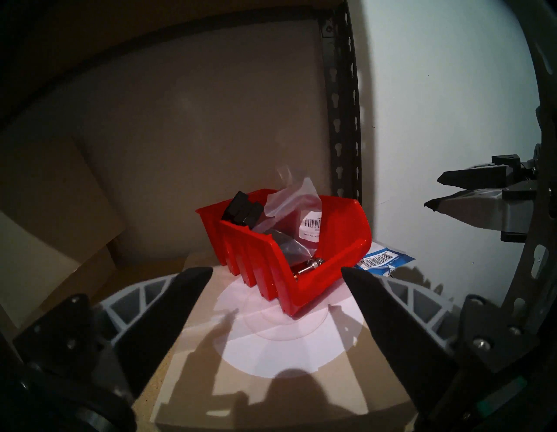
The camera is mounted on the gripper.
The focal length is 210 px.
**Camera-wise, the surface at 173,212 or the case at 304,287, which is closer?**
The case at 304,287

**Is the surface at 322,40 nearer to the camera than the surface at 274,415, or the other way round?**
The surface at 274,415

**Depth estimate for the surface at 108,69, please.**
About 11 in

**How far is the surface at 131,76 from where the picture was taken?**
About 11 in

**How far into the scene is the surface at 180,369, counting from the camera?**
About 5 in

